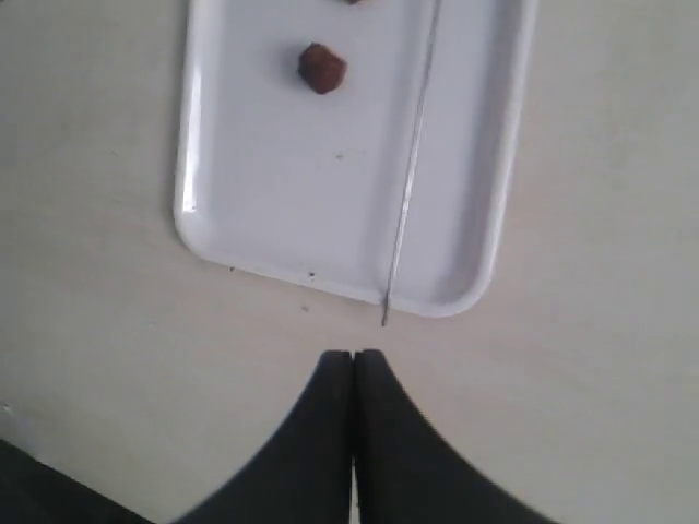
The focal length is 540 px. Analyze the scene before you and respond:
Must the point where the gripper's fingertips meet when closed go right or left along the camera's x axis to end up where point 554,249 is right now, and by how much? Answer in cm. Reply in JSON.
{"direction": "right", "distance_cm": 9.7}

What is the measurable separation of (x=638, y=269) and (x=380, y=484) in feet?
0.716

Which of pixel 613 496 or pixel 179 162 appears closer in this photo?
pixel 613 496

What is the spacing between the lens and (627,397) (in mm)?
253

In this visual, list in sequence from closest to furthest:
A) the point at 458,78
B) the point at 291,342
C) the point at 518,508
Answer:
the point at 518,508, the point at 458,78, the point at 291,342

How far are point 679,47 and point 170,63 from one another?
0.272 meters

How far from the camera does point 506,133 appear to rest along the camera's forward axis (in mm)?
255

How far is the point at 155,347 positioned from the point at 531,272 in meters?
0.245

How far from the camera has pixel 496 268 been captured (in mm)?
270

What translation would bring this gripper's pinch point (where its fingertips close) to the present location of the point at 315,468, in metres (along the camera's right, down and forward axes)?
(-0.006, -0.003, -0.047)

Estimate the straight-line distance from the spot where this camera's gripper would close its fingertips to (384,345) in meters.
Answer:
0.179

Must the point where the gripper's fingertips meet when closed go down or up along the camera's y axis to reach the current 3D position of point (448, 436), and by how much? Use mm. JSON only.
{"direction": "down", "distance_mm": 70}

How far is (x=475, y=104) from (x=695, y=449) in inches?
7.38

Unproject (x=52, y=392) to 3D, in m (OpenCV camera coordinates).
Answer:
(-0.219, 0.112, 0.404)

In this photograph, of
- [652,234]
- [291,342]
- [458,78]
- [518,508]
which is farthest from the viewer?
[291,342]

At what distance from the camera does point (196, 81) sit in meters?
0.318

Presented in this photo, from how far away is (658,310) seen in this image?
0.244m

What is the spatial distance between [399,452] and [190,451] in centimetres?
32.1

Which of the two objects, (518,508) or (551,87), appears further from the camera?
(551,87)

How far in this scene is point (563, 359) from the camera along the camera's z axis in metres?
0.262

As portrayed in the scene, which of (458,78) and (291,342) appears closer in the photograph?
(458,78)

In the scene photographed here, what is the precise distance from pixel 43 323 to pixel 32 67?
18.3cm

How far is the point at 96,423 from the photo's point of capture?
389 millimetres

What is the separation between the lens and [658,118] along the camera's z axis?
0.238m

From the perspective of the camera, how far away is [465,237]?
0.893 feet

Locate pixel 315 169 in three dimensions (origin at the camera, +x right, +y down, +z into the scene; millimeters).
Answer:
(-18, -40, 301)

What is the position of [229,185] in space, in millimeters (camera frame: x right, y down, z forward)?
(-70, -34, 323)
